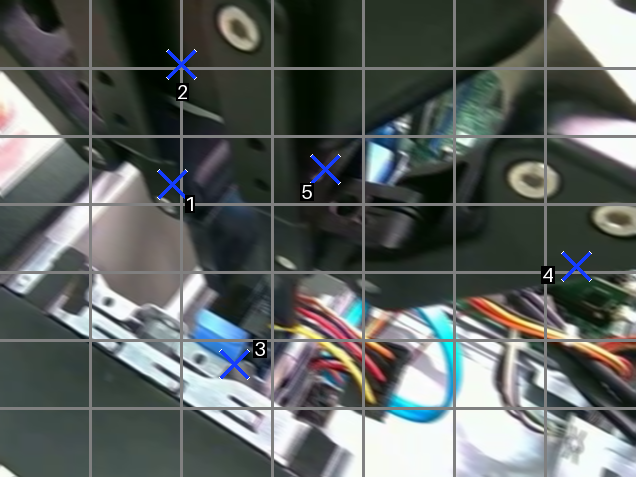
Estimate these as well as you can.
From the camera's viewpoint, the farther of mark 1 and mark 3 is mark 3.
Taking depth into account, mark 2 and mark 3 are 0.095 m apart.
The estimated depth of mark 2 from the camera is 0.085 m.
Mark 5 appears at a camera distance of 0.101 m.
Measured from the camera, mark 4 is 0.080 m away.
